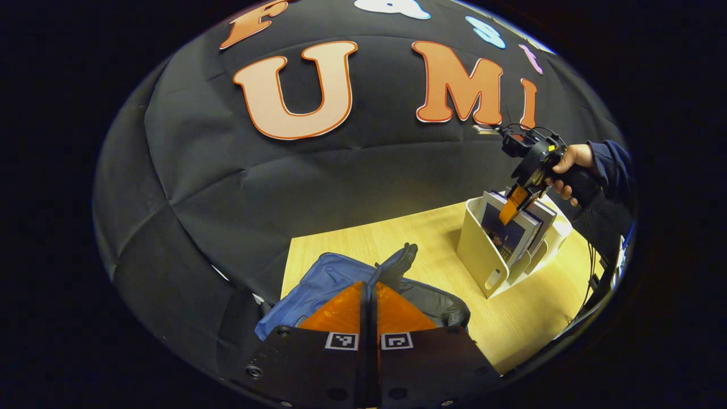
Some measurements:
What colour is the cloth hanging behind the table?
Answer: The cloth behind the table is black.
Please tell me the depth of the schoolbag at [324, 281] as seen from the camera. I need it in centimetres.
Answer: Roughly 38.4 cm
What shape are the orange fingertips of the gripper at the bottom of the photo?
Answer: They look roughly triangular.
Range to the surface at [235, 281] in centimetres?
Answer: Roughly 52.8 cm
Is the surface at [349, 117] nearer than 71 cm to the camera or not? Answer yes or no.
Answer: Yes
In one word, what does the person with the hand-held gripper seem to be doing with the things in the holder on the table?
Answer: Grasping
